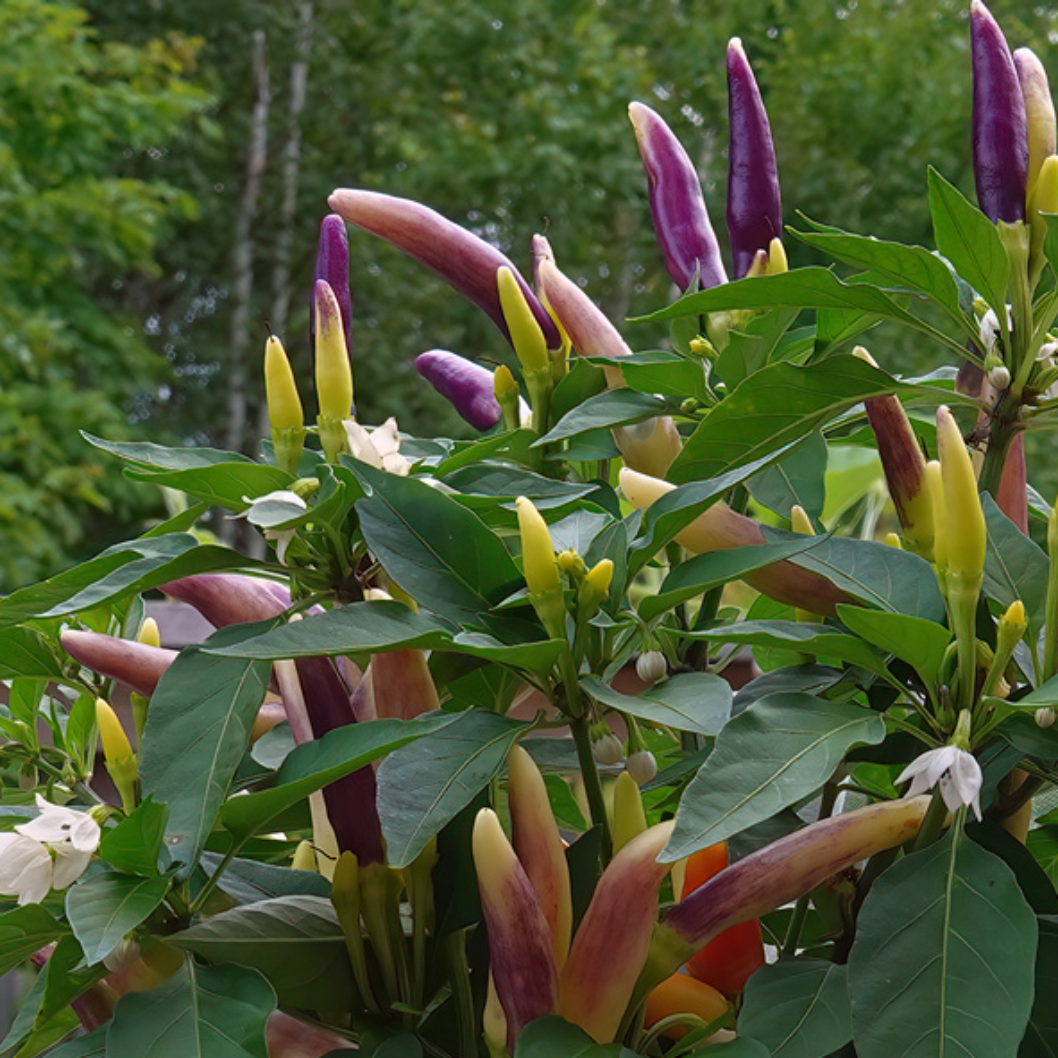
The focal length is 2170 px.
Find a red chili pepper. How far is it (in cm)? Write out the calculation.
Position in the image: (727, 942)
Opposite edges: (704, 851), (736, 994)
Apparent size = √((736 - 704)² + (994 - 851)²) = 147 px
Real size ≈ 2.7 cm
Depth = focal length × real size / apparent size = 2170 × 2.7 / 147 = 39.9 cm
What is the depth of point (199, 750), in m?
0.374
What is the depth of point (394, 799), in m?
0.354
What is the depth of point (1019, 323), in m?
0.421
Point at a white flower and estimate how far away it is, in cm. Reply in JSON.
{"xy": [38, 853], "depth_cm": 38.1}
